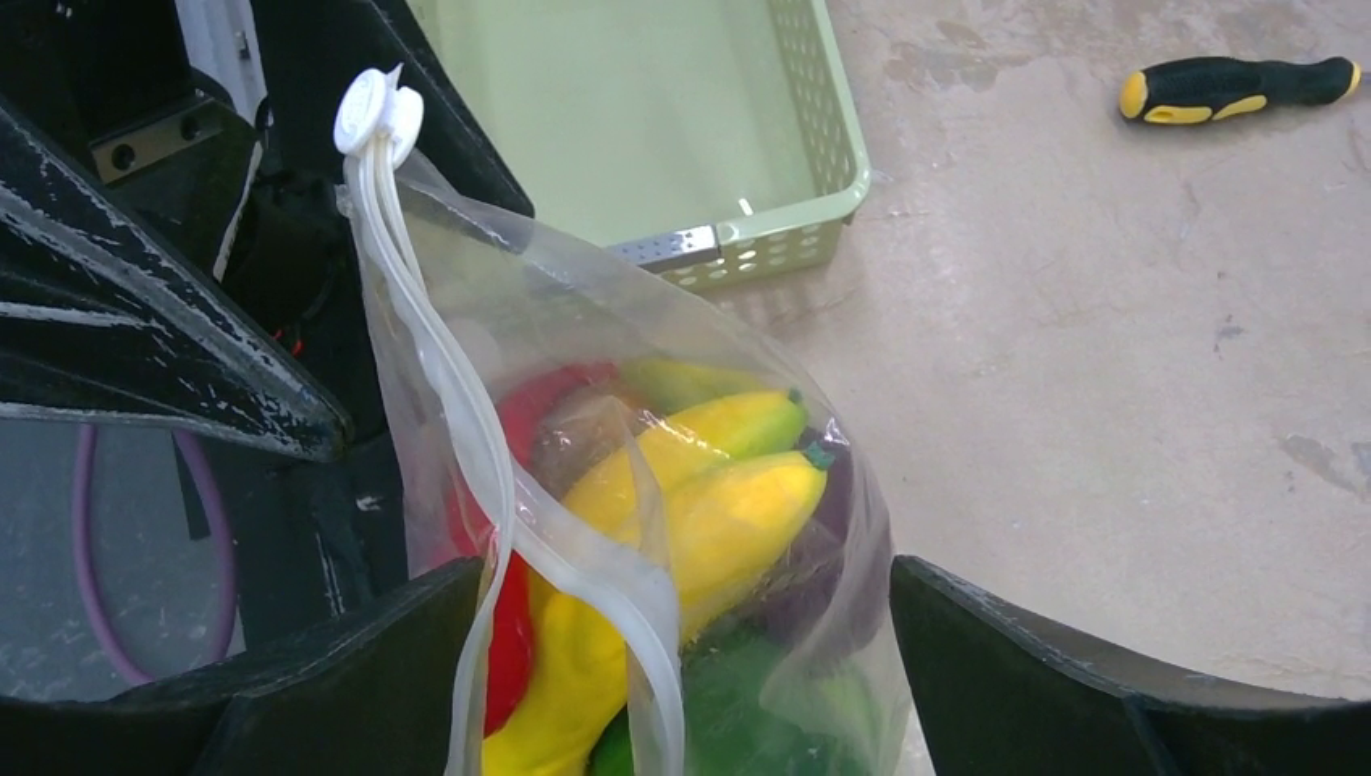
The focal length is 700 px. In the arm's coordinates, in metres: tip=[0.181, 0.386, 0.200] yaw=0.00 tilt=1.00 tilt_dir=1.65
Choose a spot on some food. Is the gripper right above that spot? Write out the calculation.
Food: at (739, 510)
Spot straight below the gripper: (690, 570)
Gap right in the image ≈ 0.011 m
Gap up in the image ≈ 0.013 m
Image right, in the arm's axes = (cos(yaw), sin(yaw)) = (cos(0.00), sin(0.00)) = (1.000, 0.000)
Image up, in the arm's axes = (-sin(yaw), cos(yaw)) = (0.000, 1.000)
Move = gap right * image right + gap up * image up = 0.011 * (1.000, 0.000) + 0.013 * (0.000, 1.000) = (0.011, 0.013) m
Goal = tip + move = (0.181, 0.386) + (0.011, 0.013) = (0.192, 0.399) m
Distance to move = sqrt(0.011^2 + 0.013^2) = 0.017 m
Lined up (within 0.02 m)? 0.017 < 0.02, so yes
